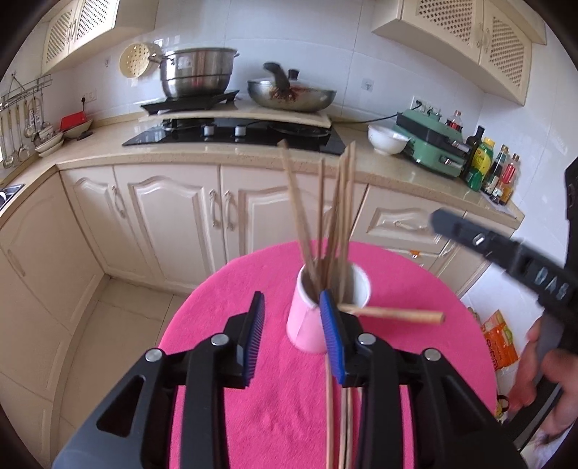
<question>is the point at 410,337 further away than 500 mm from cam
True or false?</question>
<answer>false</answer>
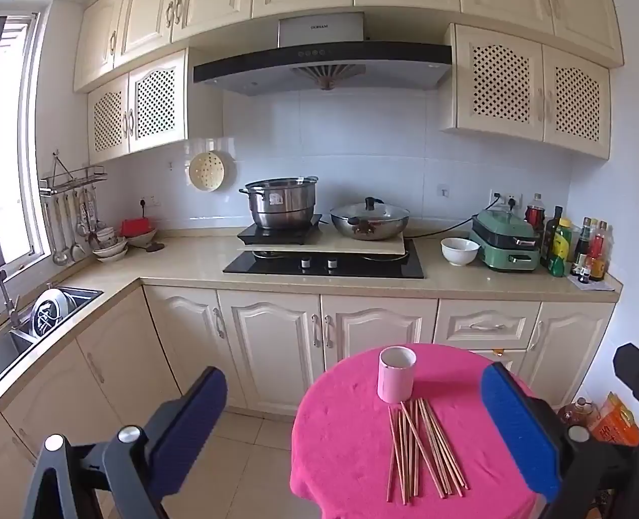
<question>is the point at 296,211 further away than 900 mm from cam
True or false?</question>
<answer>true</answer>
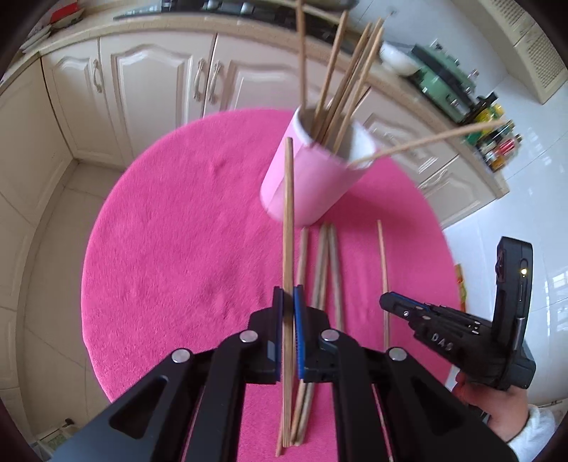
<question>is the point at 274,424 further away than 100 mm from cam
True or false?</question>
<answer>true</answer>
